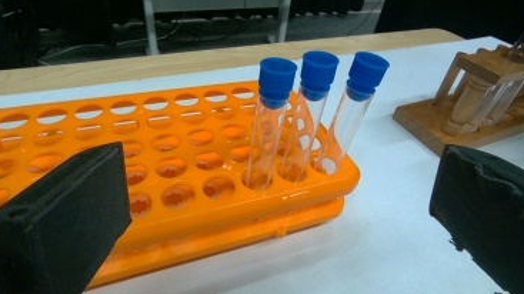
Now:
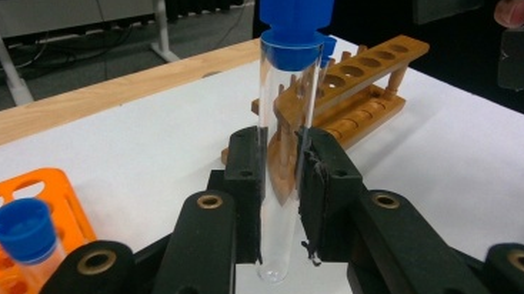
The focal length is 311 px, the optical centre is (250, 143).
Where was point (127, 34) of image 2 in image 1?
[248, 25]
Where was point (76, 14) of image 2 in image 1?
[213, 0]
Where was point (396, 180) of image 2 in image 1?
out of view
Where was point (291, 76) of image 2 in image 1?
moved
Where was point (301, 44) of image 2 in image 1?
moved
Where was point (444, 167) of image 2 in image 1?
out of view
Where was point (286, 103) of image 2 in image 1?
moved
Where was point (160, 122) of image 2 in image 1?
hidden
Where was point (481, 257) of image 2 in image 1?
out of view
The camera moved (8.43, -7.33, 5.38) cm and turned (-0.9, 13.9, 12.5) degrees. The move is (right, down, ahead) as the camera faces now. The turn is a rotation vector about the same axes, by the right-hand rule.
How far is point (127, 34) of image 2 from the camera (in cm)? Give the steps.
Same point in image 1: (248, 25)
Lens distortion: small
Corrected for the turn = (248, 25) rotated by (0.9, -13.9, -12.5) degrees = (143, 26)
Shift in x = 143 − 127 = 16 px
Pixels from centre = 143 − 250 = -107 px
Depth = (focal length × move right − pixels from centre × move ahead) ÷ shift = (311 × 8.43 − (-107) × 5.38) ÷ 16 = (2621.73 − (-575.66)) ÷ 16 = 3197.39 ÷ 16 = 199.8 cm
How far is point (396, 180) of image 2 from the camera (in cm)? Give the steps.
Same point in image 1: out of view, so can't triangulate
Depth by eye ≈ 29.5 cm
